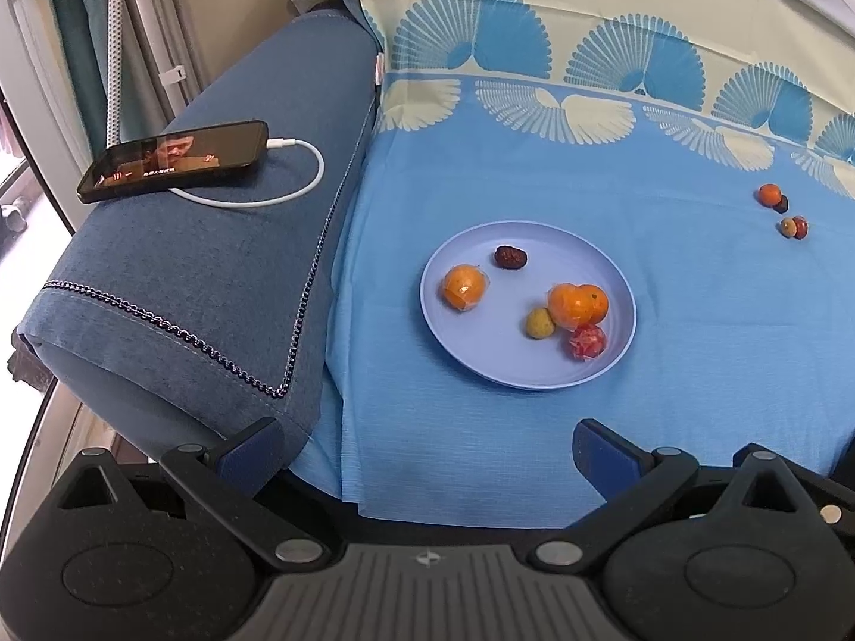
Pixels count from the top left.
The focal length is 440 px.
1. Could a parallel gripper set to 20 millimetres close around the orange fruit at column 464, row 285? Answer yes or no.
no
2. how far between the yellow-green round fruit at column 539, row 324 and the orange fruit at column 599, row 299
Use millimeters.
62
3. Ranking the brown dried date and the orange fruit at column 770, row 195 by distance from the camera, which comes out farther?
orange fruit
